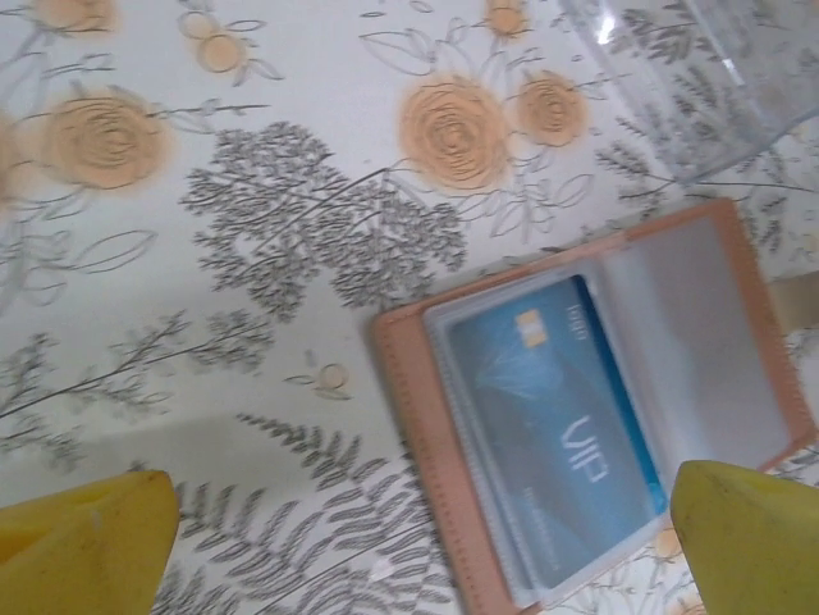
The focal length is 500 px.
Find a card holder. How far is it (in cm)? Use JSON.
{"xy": [678, 288], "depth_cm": 18.5}
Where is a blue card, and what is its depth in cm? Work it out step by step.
Pixel: (572, 473)
Endpoints: (507, 301), (600, 555)
Apparent size = √((600 − 507)² + (555 − 301)²) = 270 px
Actual size ≈ 8.6 cm
Distance from the camera = focal length × actual size / apparent size = 500 × 8.6 / 270 = 15.9 cm
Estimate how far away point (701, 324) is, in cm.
18.5
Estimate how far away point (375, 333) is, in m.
0.15
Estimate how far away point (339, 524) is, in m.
0.14
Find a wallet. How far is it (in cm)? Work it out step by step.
Pixel: (641, 333)
Endpoints: (552, 255), (650, 536)
Apparent size = √((650 − 552)² + (536 − 255)²) = 298 px
Actual size ≈ 9.9 cm
Distance from the camera = focal length × actual size / apparent size = 500 × 9.9 / 298 = 16.6 cm
